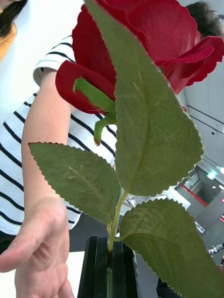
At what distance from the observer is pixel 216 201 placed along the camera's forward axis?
15.802ft

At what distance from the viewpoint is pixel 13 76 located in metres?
1.479

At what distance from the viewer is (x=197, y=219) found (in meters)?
4.744

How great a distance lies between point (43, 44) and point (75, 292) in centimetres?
167.7

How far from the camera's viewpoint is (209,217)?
472.2 centimetres

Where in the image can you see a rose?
(140,51)

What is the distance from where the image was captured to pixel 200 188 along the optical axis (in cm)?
505.4

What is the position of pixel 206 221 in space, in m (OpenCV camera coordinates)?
(2.487, 1.891, 4.697)

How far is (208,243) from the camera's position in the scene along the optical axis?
4.553 metres

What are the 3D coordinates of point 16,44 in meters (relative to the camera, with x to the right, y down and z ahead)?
(-0.711, -0.796, 1.364)

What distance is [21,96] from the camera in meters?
1.623

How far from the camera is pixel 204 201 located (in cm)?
494.1

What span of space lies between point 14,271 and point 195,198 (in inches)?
205.04
